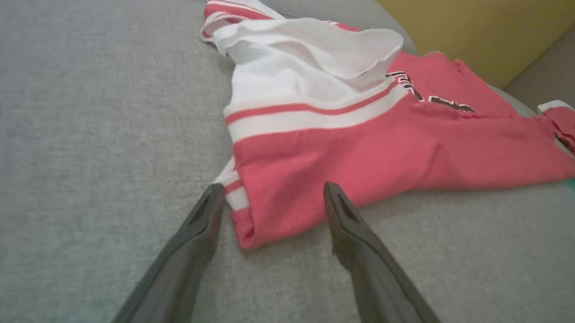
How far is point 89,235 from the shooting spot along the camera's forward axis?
0.078 meters

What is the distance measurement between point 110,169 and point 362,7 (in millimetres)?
611

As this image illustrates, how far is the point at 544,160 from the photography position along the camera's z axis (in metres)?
0.252

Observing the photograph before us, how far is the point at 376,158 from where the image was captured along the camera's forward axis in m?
0.135

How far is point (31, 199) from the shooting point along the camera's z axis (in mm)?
77

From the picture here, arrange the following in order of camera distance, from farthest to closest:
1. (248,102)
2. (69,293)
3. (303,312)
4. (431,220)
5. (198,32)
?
1. (198,32)
2. (431,220)
3. (248,102)
4. (303,312)
5. (69,293)

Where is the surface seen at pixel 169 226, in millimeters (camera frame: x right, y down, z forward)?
(-44, 24, 89)

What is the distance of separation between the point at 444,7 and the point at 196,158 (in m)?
0.769

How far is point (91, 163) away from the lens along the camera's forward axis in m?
0.092

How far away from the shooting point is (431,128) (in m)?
0.190

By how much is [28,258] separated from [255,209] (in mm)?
73

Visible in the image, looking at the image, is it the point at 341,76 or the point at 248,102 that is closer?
the point at 248,102

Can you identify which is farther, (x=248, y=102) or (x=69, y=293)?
(x=248, y=102)

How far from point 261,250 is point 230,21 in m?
0.160

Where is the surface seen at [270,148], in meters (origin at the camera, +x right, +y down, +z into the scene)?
(-0.007, -0.005, 0.106)

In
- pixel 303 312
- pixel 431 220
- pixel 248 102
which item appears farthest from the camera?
pixel 431 220

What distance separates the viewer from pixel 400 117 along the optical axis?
172 millimetres

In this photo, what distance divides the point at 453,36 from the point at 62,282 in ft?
2.605

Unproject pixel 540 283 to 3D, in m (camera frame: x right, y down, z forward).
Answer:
(0.159, 0.077, 0.152)

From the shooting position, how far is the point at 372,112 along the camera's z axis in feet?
0.518

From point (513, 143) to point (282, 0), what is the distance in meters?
0.391

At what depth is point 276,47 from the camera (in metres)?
0.150

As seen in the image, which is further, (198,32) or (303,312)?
(198,32)
